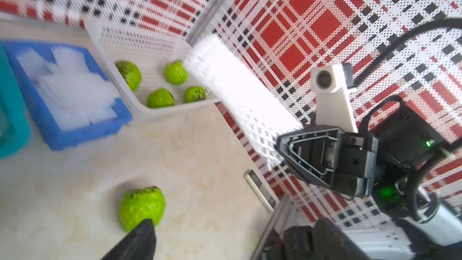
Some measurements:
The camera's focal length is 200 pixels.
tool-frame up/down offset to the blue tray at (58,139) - 8.5 cm down
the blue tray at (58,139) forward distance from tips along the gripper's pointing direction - 20.6 cm
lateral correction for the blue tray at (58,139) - left
